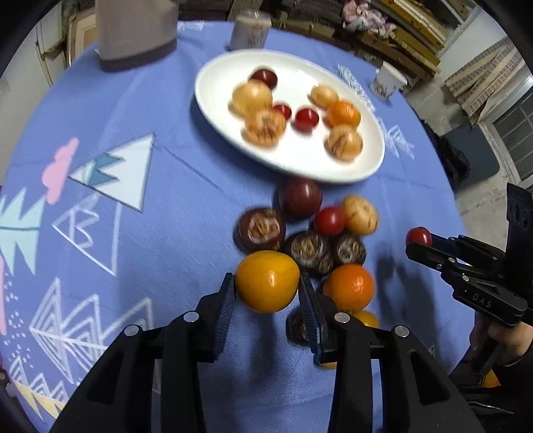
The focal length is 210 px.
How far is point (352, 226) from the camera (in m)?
0.186
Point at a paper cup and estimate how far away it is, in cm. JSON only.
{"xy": [388, 79], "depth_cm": 31.3}
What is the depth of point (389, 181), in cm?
26.2
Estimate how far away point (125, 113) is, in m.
0.180
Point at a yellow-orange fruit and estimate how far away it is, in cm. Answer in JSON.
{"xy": [266, 283], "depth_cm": 10.4}
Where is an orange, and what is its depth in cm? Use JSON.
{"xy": [348, 288], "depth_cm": 14.9}
